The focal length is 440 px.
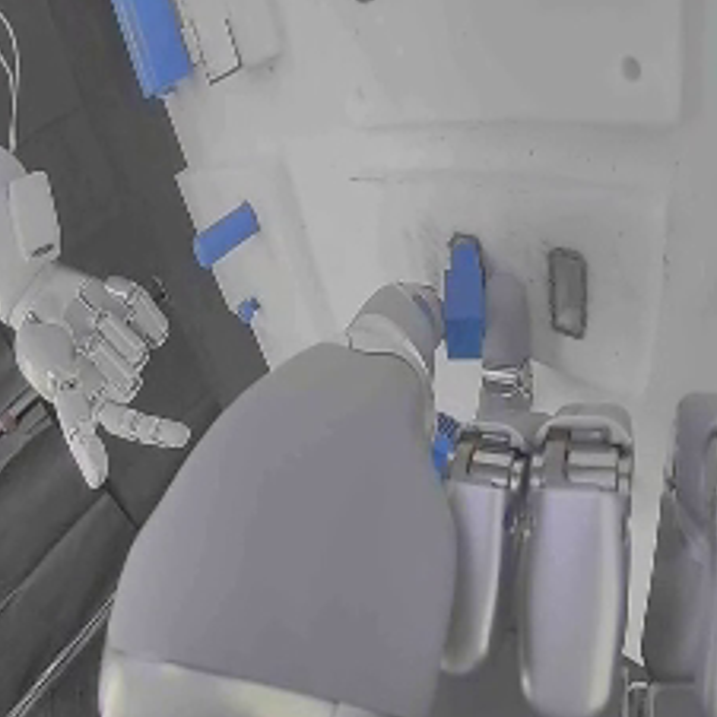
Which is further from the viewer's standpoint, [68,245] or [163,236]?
[68,245]

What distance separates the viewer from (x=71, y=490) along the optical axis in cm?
97.3

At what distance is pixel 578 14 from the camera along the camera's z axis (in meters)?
0.077

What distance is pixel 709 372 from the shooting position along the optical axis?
0.097 m

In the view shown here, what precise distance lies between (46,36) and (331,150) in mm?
1026

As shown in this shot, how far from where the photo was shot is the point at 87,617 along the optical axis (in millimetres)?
1025

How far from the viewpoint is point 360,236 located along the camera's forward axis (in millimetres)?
193

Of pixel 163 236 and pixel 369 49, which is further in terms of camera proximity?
pixel 163 236

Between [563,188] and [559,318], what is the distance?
1.33 inches

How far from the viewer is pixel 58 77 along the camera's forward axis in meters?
0.775

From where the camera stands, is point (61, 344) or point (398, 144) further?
point (61, 344)

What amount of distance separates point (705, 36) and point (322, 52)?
132 millimetres

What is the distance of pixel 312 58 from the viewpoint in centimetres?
15.8

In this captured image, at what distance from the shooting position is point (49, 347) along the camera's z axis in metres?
0.280

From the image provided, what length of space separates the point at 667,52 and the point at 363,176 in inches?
4.63

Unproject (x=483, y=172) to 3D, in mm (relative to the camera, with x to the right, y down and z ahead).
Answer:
(39, -47, 127)

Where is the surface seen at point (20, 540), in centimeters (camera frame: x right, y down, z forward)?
(-88.5, 37.0, 89.0)

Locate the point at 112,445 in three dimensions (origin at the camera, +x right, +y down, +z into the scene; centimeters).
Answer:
(-65.8, 18.2, 103.9)

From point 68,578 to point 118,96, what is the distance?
1.068 meters

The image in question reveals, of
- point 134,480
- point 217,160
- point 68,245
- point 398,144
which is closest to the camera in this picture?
point 398,144

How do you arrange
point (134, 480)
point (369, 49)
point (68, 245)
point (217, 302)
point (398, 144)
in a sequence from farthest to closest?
1. point (134, 480)
2. point (68, 245)
3. point (217, 302)
4. point (398, 144)
5. point (369, 49)

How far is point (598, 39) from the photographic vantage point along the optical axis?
0.076m

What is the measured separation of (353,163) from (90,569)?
1257mm
